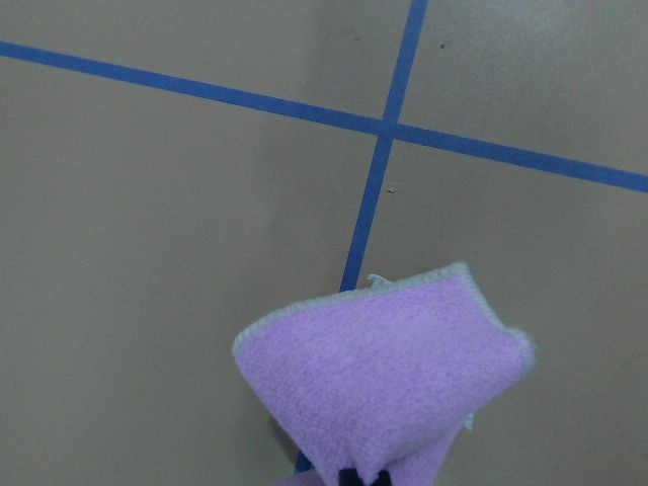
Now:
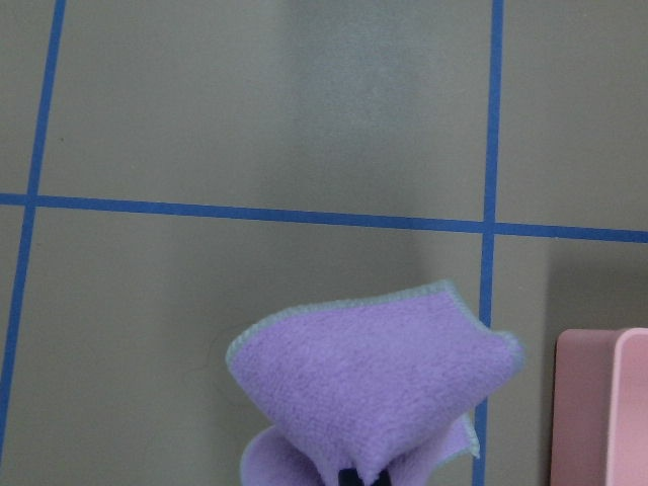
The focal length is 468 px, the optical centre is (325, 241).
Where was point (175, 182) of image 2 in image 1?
[603, 134]
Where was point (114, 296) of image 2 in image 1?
[487, 279]
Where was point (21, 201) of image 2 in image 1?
[372, 129]
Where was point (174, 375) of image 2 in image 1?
[556, 398]
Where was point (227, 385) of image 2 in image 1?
[628, 425]
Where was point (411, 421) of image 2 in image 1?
moved
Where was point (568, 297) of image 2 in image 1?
out of view
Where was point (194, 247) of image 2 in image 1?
[616, 233]
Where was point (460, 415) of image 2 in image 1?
moved
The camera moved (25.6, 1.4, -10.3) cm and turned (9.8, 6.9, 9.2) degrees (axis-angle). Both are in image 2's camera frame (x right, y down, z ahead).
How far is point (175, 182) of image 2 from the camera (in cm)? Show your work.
Match in image 1: (603, 134)
Lens distortion: small
With the camera's turn undone = (603, 134) rotated by (-9.8, -6.9, -9.2) degrees = (512, 185)
Disparity in x = 512 - 175 = 337 px
Pixels from centre = 512 - 325 = 187 px
Depth = (focal length × move right - pixels from centre × move ahead) / disparity = (468 × 25.6 - 187 × (-10.3)) / 337 = (11980.8 - (-1926.1)) / 337 = 13906.9 / 337 = 41.3 cm
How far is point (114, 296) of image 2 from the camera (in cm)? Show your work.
Match in image 1: (487, 279)
Lens distortion: small
With the camera's turn undone = (487, 279) rotated by (-9.8, -6.9, -9.2) degrees = (440, 336)
Disparity in x = 440 - 114 = 326 px
Pixels from centre = 440 - 325 = 115 px
Depth = (focal length × move right - pixels from centre × move ahead) / disparity = (468 × 25.6 - 115 × (-10.3)) / 326 = (11980.8 - (-1184.5)) / 326 = 13165.3 / 326 = 40.4 cm
